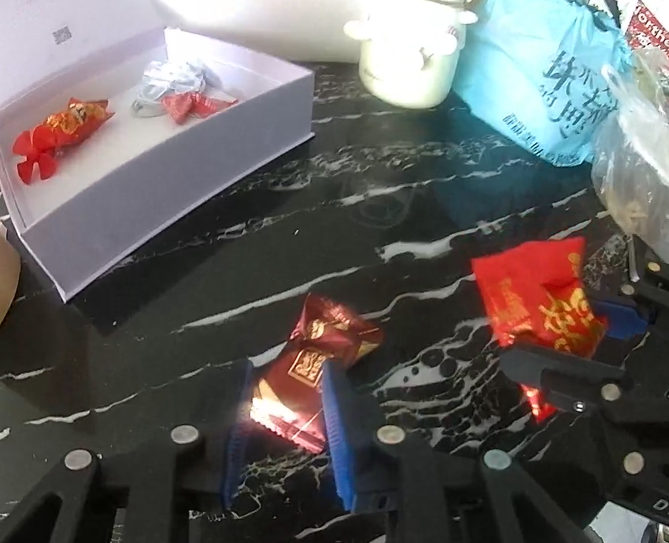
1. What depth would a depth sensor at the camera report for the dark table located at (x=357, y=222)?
About 22.7 centimeters
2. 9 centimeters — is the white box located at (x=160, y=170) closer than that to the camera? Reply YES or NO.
NO
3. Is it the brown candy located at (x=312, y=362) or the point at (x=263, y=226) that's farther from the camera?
The point at (x=263, y=226)
